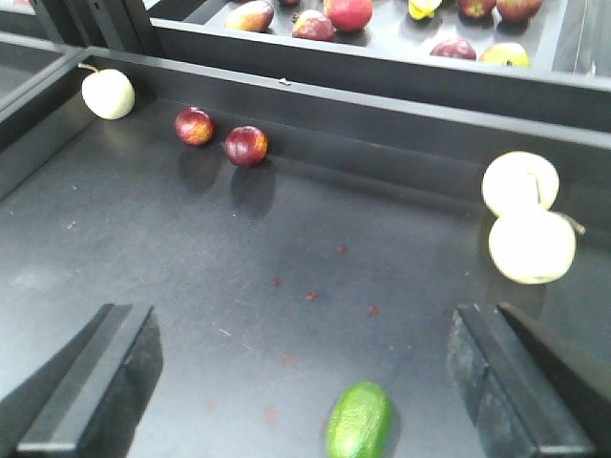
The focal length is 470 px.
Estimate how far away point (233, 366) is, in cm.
51.3
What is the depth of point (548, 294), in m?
0.529
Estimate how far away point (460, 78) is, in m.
0.716
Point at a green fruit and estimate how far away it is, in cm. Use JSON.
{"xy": [359, 424], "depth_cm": 41.2}
